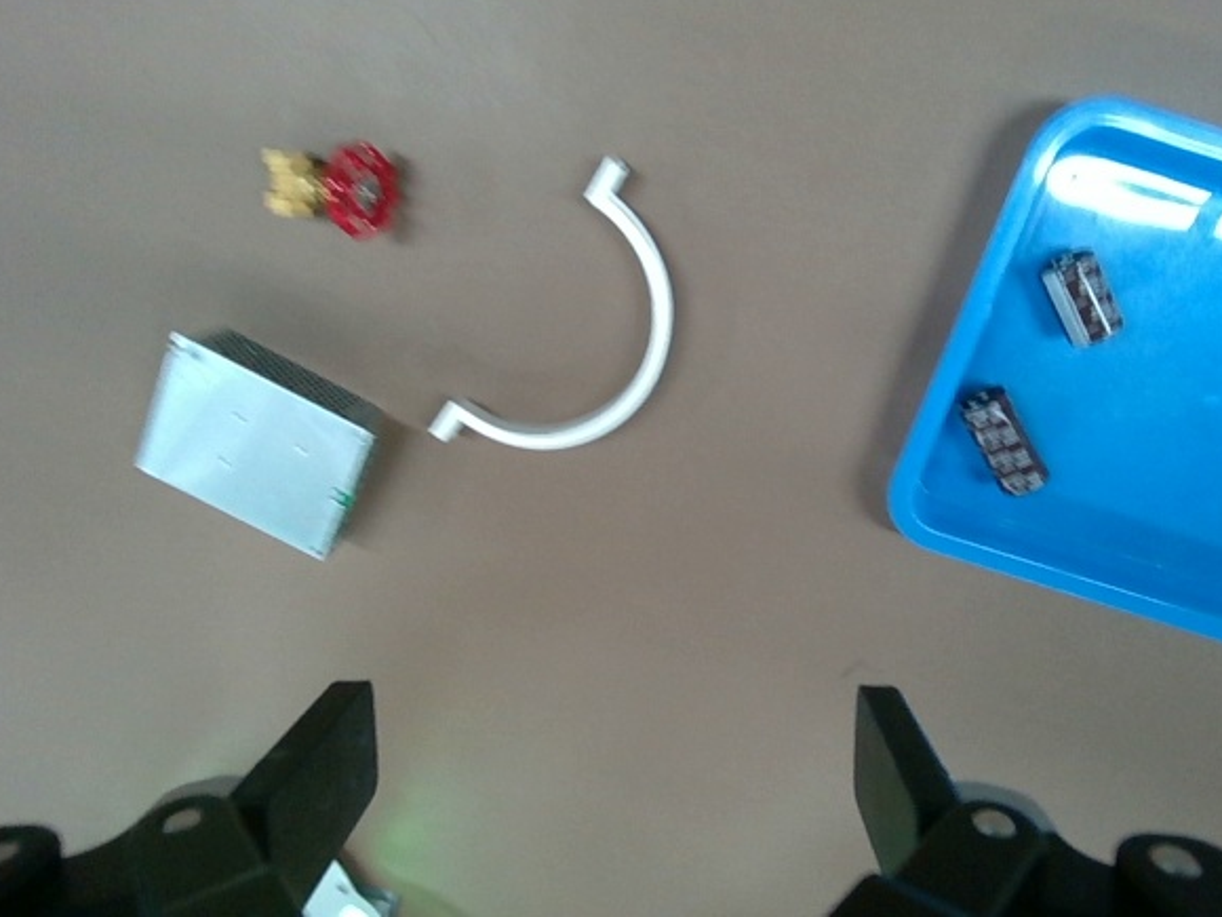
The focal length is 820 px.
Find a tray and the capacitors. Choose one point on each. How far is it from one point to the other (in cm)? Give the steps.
Tray: pixel (978, 519), depth ≈ 50.2 cm
Capacitors: pixel (999, 439), depth ≈ 46.6 cm
Offset in the image plane ≈ 5.0 cm
Depth offset = 50.2 − 46.6 = 3.6 cm
Straight-line distance = √(offset in the image plane² + depth offset²) = √(5.0² + 3.6²) = 6.2 cm
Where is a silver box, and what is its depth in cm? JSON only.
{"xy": [255, 443], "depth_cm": 49.6}
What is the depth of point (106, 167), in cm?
49.3
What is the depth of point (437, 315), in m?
0.502
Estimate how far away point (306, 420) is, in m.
0.489
